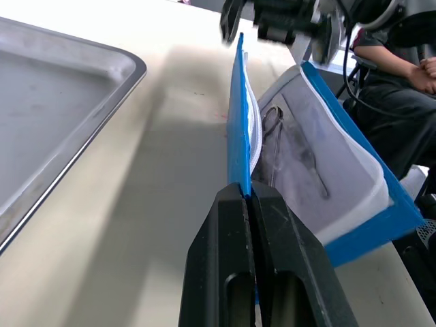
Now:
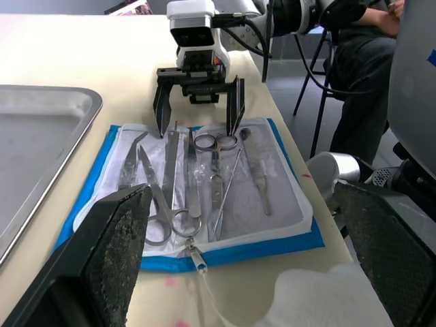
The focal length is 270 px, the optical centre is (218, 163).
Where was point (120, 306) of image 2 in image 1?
on the gripper
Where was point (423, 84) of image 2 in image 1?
out of view
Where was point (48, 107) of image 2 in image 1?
[81, 63]
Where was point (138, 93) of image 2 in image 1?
[181, 75]
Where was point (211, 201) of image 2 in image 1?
hidden
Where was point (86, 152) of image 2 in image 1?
[118, 120]
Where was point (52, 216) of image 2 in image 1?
[66, 184]
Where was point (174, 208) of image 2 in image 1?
hidden
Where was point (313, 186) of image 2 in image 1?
hidden
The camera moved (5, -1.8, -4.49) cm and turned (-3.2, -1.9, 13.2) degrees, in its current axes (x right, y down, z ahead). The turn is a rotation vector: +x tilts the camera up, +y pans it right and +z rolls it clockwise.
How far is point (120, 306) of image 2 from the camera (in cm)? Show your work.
Same point in image 1: it moves with the camera, so can't triangulate
Depth ≈ 7.0 cm
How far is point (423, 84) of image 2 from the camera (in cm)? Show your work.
Same point in image 1: out of view, so can't triangulate
Depth ≈ 23.1 cm
